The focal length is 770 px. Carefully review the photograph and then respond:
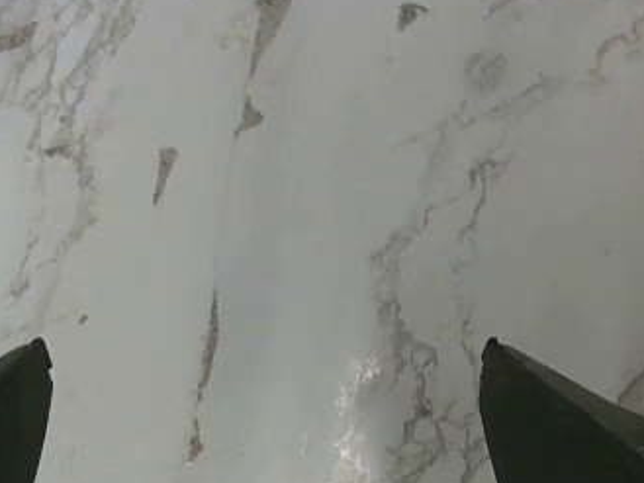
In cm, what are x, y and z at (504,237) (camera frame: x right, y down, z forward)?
(5.0, -0.1, 21.7)

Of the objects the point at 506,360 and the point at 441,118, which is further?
the point at 441,118

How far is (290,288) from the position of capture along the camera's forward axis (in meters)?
0.238

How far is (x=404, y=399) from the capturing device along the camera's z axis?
0.218 meters

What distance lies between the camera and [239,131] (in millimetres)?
257

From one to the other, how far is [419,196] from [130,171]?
0.350 ft

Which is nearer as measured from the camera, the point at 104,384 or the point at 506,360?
the point at 506,360

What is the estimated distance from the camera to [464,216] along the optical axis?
223 mm

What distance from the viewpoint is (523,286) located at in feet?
0.697

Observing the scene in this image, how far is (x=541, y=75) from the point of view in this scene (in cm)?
22.3

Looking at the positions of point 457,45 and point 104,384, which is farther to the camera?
point 104,384

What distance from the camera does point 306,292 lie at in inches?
9.29

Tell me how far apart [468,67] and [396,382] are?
0.095 metres

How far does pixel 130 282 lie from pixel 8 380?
0.139 m

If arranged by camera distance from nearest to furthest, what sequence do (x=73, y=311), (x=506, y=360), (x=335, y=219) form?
(x=506, y=360), (x=335, y=219), (x=73, y=311)

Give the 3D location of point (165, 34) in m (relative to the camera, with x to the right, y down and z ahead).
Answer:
(-0.057, -0.076, 0.277)

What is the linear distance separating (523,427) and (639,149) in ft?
0.363

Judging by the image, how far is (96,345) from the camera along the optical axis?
0.262m

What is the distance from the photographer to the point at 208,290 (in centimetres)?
24.9

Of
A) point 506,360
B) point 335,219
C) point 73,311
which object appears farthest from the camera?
point 73,311

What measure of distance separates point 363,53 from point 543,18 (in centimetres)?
5.5

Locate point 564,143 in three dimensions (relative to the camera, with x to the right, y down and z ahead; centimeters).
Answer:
(6.7, -2.7, 21.6)

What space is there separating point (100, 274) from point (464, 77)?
0.140 meters
